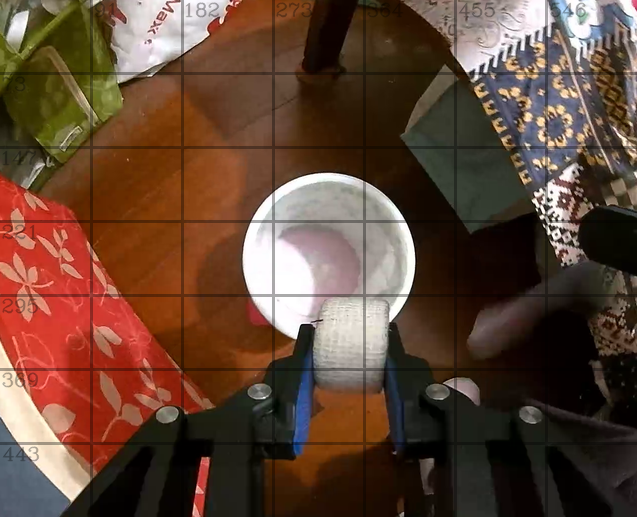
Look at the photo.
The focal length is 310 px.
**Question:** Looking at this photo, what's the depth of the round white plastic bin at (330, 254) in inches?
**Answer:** 19.4

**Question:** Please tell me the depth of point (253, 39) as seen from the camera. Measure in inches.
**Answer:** 21.5

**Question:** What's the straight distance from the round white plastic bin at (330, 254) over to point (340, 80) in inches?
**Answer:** 14.5

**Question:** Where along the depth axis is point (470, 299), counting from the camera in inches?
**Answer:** 21.3

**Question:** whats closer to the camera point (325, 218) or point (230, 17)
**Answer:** point (325, 218)

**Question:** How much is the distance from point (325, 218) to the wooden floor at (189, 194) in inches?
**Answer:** 9.7

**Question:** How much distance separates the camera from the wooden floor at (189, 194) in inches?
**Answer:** 19.5

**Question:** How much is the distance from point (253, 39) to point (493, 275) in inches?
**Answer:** 28.6

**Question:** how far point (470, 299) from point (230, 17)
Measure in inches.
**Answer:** 32.8

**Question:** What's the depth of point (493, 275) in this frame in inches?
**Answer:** 21.8

